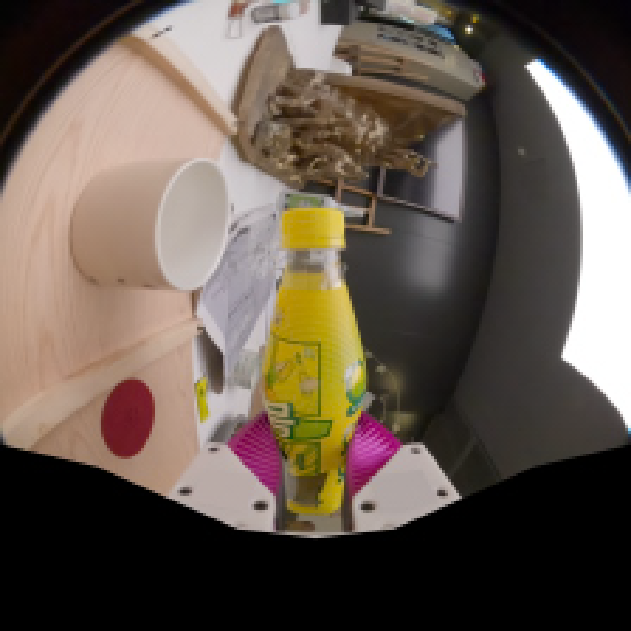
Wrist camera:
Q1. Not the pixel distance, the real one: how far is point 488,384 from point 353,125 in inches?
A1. 105 inches

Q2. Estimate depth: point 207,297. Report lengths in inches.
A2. 13 inches

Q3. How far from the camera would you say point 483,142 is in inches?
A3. 72 inches

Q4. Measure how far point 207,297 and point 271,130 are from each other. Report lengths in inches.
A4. 10 inches

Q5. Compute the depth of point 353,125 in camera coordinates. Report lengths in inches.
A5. 12 inches

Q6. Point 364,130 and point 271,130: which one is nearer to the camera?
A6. Point 271,130

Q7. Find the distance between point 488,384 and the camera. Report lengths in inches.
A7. 80 inches

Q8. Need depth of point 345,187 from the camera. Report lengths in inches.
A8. 83 inches

